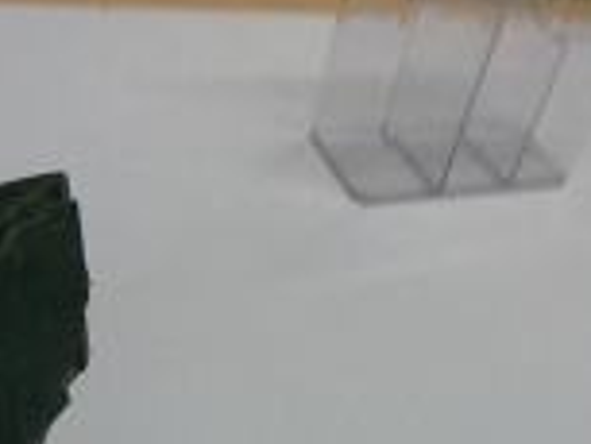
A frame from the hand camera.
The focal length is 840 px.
[request] Which is at less depth: the surface at 419,191 or the surface at 295,272?
[reply] the surface at 295,272
[request] Can the camera see the holder right now?
[reply] yes
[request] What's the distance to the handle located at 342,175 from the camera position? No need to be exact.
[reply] not in view
